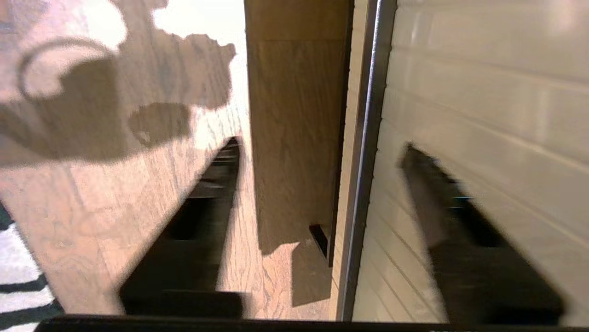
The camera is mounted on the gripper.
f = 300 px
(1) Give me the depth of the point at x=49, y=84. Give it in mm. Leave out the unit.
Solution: 353
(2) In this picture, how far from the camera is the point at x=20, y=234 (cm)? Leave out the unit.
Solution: 41.9
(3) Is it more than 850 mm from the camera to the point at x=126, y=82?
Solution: nope
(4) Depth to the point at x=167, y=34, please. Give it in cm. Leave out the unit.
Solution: 36.7
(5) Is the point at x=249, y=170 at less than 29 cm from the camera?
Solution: nope
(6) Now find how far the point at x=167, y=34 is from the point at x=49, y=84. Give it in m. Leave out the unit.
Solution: 0.151
